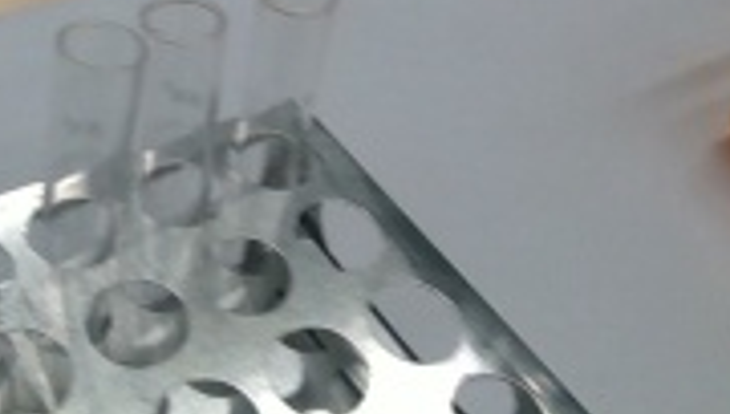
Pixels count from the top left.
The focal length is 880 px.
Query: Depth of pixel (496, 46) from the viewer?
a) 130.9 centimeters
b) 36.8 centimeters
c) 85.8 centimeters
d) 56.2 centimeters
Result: b) 36.8 centimeters
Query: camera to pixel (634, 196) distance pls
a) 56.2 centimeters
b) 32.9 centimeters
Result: b) 32.9 centimeters
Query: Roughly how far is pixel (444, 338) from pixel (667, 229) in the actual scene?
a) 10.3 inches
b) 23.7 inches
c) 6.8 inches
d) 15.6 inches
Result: c) 6.8 inches
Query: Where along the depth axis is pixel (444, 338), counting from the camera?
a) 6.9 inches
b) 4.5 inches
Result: a) 6.9 inches
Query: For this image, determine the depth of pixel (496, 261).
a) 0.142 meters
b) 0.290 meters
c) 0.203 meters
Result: b) 0.290 meters
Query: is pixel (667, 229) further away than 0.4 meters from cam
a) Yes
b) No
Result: b) No
